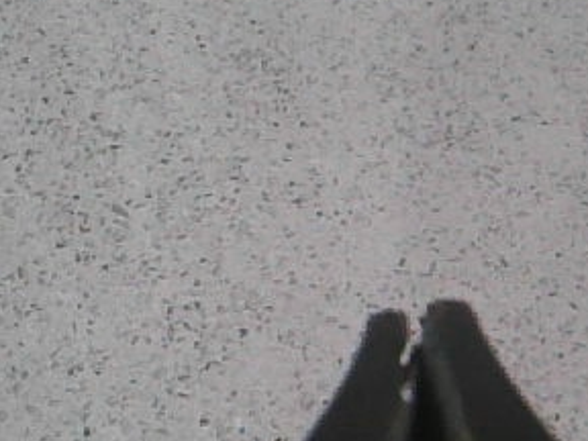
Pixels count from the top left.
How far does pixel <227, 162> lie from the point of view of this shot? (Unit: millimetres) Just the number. 335
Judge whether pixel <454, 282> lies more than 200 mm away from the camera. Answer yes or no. Yes
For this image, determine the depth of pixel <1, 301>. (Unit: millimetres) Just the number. 309
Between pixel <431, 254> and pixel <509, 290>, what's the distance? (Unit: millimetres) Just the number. 27
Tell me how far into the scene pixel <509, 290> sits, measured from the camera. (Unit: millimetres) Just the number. 308
